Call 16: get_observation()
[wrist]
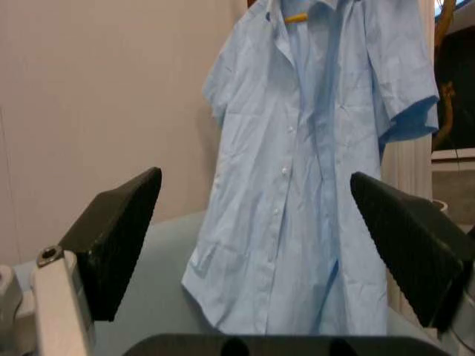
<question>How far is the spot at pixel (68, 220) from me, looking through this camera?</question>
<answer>about 620 millimeters</answer>
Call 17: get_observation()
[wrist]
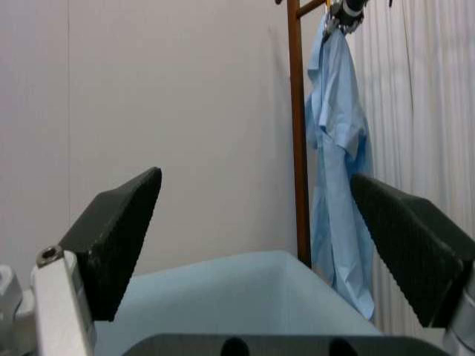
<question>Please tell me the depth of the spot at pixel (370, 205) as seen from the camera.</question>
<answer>about 115 millimeters</answer>
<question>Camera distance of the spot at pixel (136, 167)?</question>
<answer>about 676 millimeters</answer>
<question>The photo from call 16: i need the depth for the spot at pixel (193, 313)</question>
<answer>about 675 millimeters</answer>
